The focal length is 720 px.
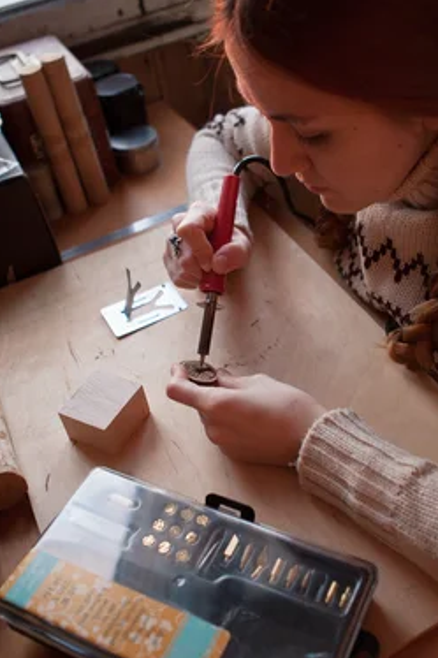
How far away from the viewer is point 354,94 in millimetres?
609

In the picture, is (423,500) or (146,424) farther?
(146,424)

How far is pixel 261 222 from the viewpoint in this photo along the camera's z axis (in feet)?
3.31

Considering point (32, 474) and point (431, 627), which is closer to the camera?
point (431, 627)

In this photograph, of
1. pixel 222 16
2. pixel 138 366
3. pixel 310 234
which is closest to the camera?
pixel 222 16

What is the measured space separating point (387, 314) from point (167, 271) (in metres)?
0.29

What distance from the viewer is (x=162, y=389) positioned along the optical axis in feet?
2.63

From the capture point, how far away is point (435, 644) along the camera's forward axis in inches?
22.9

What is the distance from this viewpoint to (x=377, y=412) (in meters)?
0.73

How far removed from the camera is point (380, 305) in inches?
34.3

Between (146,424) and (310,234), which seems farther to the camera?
(310,234)

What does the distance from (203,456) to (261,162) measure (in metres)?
0.47

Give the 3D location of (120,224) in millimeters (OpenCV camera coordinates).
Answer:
(-147, -157, 1076)

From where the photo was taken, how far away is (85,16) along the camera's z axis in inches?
50.1

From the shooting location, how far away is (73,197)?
1.10 meters

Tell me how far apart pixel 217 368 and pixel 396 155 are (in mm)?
302

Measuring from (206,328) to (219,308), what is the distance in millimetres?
87

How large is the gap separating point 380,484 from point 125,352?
35cm

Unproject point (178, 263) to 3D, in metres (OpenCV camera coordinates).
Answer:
(-0.05, -0.08, 0.90)

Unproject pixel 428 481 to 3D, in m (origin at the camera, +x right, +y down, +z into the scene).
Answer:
(0.18, 0.13, 0.63)

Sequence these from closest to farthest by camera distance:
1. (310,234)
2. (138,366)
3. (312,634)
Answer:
(312,634)
(138,366)
(310,234)

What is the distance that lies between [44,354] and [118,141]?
44cm

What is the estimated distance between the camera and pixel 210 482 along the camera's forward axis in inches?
27.6
